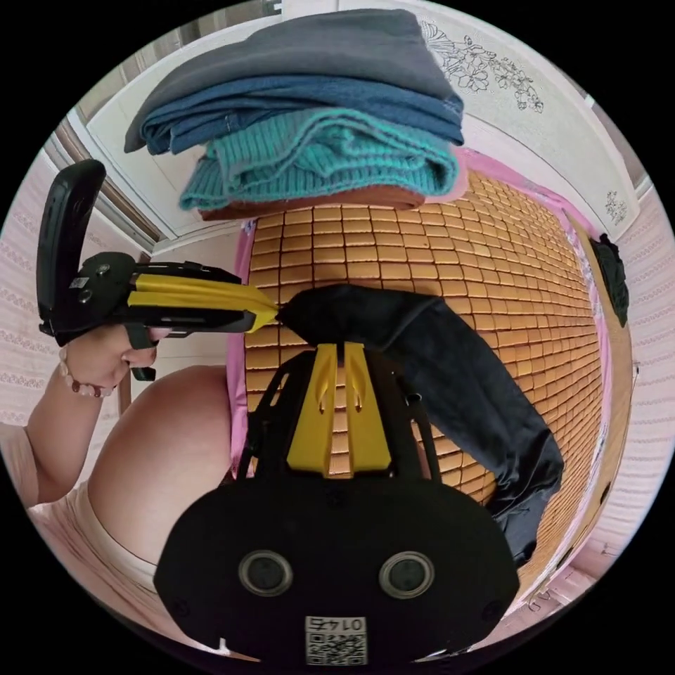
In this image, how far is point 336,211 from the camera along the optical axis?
290 millimetres

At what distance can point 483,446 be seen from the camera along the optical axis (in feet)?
0.748

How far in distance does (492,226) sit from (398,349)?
37.5 cm

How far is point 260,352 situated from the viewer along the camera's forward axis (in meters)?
0.253

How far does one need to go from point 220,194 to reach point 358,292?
0.204 m

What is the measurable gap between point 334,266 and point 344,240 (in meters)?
0.051

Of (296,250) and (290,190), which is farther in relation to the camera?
(296,250)

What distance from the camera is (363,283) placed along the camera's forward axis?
272 mm

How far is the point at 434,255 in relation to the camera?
0.937 feet

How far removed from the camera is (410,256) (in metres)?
0.283

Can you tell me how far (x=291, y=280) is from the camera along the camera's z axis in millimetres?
269

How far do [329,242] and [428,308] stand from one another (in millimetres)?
177

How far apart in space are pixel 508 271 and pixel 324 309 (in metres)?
0.375

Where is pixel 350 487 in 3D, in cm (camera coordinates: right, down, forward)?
(0.3, 4.0, 4.7)

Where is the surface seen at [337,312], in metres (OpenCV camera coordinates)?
(-0.002, -0.043, 0.253)

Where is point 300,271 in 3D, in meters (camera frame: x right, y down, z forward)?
(-0.056, -0.108, 0.271)

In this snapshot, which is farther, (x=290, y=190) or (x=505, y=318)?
(x=505, y=318)

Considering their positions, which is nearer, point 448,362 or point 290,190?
point 290,190

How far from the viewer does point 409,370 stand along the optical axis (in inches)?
9.71

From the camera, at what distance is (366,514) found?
4.0cm

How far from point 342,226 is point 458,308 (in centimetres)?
22.6
